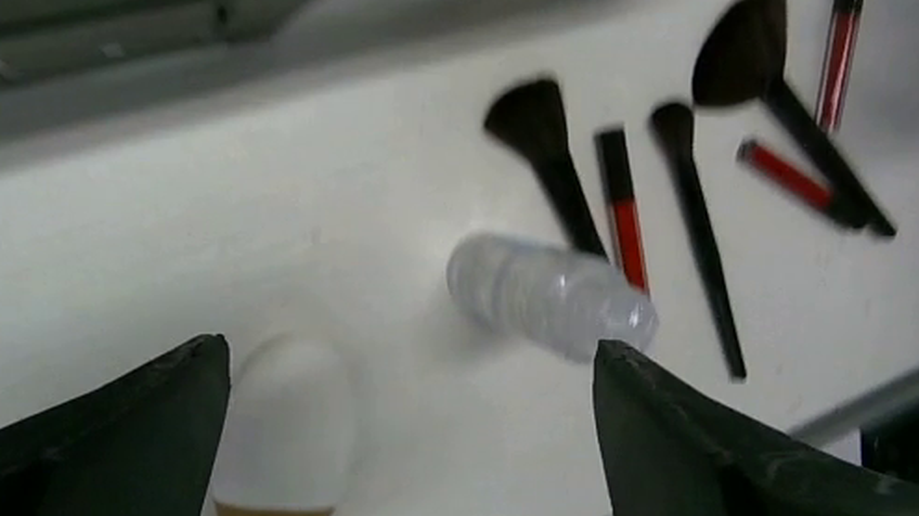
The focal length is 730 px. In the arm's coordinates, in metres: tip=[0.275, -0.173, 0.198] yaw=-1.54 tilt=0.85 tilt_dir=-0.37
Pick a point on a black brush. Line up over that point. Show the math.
Black brush: at (528, 117)
Going straight down, the gripper lands at: (253, 263)
Error right in the picture: about 0.126 m
Error up in the picture: about 0.065 m
Picture right, in the arm's axes = (cos(yaw), sin(yaw)) = (cos(-1.54), sin(-1.54)) = (0.031, -1.000)
Picture up, in the arm's axes = (-sin(yaw), cos(yaw)) = (1.000, 0.031)
Move = error right * picture right + error up * picture up = 0.126 * (0.031, -1.000) + 0.065 * (1.000, 0.031) = (0.069, -0.124) m
New position = tip + move = (0.275, -0.173) + (0.069, -0.124) = (0.344, -0.297) m
Length of the move = sqrt(0.069^2 + (-0.124)^2) = 0.142 m
Lined up to begin with (within 0.02 m)? 0.142 >= 0.02, so no
